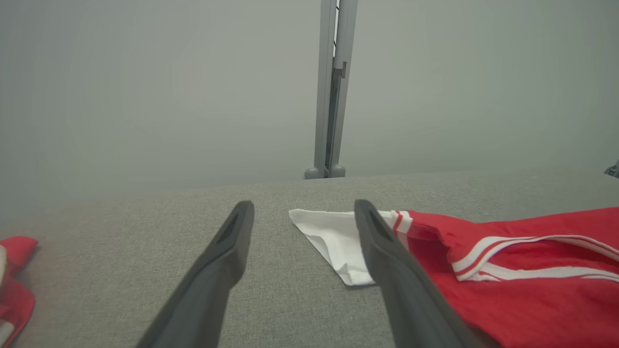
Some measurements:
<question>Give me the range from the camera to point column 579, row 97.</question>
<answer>roughly 0.684 m</answer>
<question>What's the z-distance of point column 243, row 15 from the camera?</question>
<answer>roughly 0.506 m</answer>
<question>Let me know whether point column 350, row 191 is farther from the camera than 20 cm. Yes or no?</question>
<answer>yes</answer>
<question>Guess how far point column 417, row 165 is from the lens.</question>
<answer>roughly 0.746 m</answer>
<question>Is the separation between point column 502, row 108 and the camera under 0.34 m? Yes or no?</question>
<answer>no</answer>
